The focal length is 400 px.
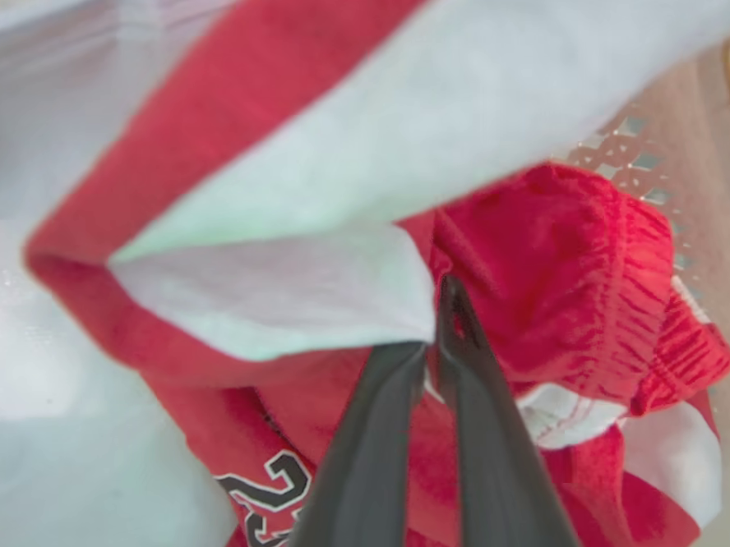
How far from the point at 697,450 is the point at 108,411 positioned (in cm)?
19.3

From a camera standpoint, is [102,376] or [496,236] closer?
[496,236]

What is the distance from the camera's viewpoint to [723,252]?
0.366 ft

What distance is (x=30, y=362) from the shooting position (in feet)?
0.416

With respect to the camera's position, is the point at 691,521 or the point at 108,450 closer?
the point at 691,521

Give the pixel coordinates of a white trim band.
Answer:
(271, 295)

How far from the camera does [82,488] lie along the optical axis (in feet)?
0.444

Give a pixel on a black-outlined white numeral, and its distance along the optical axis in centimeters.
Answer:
(268, 496), 12.4 centimeters

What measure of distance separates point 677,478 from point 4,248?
0.202 meters

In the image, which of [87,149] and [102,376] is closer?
[87,149]

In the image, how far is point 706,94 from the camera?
0.095 m

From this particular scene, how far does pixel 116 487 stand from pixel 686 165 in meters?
0.210

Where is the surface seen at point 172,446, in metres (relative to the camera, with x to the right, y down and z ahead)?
(-0.066, 0.059, 0.146)

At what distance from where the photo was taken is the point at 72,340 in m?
0.132

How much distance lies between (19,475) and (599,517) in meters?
0.171

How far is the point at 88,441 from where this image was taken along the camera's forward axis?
0.137 m

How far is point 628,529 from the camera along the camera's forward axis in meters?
0.105

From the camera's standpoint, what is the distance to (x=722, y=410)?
127 mm

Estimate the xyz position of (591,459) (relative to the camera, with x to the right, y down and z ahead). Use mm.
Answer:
(64, 53, 105)
